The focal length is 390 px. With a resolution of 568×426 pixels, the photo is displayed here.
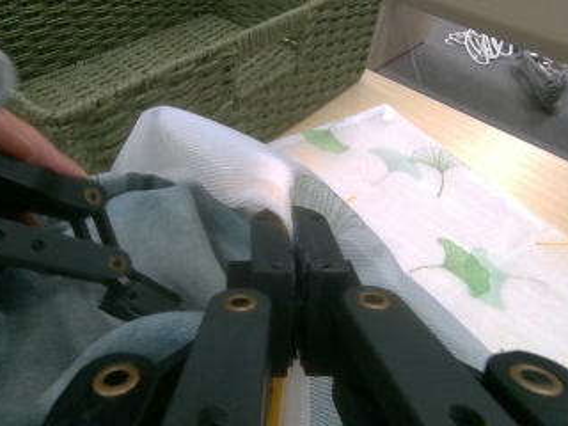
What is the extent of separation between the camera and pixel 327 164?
0.373 meters

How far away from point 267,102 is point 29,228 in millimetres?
280

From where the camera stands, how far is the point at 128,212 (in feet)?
0.507

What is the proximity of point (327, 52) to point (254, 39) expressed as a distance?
0.122m

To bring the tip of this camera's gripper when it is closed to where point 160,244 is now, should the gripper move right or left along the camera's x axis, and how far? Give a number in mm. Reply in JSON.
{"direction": "left", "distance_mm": 47}

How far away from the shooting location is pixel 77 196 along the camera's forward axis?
112 millimetres

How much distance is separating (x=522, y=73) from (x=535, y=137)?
1.523 feet

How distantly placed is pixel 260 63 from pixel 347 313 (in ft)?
0.908

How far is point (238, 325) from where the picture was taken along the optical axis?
6.2 cm

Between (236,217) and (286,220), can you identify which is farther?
(236,217)

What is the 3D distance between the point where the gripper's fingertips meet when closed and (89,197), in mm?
63

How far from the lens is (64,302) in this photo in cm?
13.2

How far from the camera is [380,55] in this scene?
1787mm

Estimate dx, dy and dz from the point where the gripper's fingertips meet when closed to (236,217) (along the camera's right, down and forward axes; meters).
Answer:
(-0.015, -0.005, 0.020)

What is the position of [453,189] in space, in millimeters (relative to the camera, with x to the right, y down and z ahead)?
(155, -22, 370)

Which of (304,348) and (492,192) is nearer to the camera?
(304,348)

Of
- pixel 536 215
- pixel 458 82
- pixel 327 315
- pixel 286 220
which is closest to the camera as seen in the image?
pixel 327 315

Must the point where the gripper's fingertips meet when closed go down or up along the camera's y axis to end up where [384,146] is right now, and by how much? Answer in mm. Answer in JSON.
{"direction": "up", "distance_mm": 74}

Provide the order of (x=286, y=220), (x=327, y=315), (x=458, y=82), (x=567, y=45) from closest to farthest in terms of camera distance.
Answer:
(x=327, y=315)
(x=286, y=220)
(x=567, y=45)
(x=458, y=82)

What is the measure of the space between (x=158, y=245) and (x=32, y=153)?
0.177 ft

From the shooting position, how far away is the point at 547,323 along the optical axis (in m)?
0.288

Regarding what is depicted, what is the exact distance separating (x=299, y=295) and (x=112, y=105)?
0.185 metres

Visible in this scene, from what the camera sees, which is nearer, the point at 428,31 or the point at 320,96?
the point at 320,96

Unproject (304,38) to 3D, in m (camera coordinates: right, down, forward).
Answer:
(0.017, -0.153, 0.338)

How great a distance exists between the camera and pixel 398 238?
322 mm

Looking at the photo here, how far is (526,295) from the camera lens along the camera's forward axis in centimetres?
30.1

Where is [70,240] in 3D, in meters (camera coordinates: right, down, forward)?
(-0.057, 0.007, 0.098)
